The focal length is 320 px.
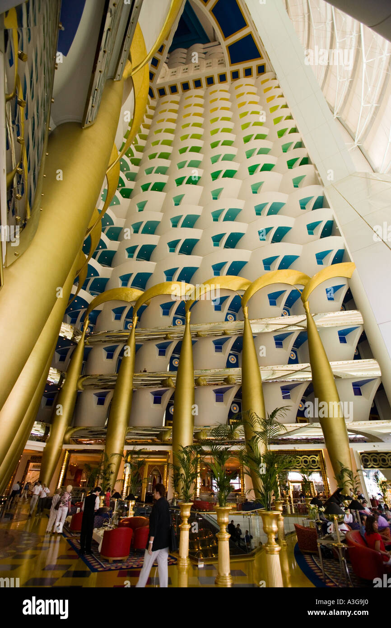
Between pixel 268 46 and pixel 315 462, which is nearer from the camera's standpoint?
pixel 315 462

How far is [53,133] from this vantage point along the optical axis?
2721 mm

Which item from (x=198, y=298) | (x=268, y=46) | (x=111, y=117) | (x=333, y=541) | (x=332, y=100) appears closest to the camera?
(x=111, y=117)

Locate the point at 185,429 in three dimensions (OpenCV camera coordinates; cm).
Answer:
(-43, 492, 1367)

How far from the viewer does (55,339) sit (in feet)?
20.5

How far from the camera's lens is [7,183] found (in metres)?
1.81

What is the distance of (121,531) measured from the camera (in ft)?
18.5

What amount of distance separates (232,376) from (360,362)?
19.4 ft

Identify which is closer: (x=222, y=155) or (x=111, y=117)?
(x=111, y=117)

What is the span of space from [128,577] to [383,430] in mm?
12701

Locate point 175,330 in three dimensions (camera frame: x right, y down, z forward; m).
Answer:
(-1.05, 0.91, 17.27)

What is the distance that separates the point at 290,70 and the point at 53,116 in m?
25.1

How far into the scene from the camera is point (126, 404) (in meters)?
14.9

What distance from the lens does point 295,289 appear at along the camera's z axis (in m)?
18.1

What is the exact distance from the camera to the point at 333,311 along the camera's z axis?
1723 cm

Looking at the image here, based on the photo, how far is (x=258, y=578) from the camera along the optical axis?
4434mm

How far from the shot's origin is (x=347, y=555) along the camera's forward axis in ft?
17.9

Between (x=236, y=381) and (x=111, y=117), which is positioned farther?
(x=236, y=381)

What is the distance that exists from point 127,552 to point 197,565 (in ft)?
4.03

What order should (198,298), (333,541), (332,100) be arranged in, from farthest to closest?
1. (332,100)
2. (198,298)
3. (333,541)

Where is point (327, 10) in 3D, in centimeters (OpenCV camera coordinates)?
(834, -1924, 2038)

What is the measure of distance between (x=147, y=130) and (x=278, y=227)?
19499mm

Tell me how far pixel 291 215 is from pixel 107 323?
1375cm
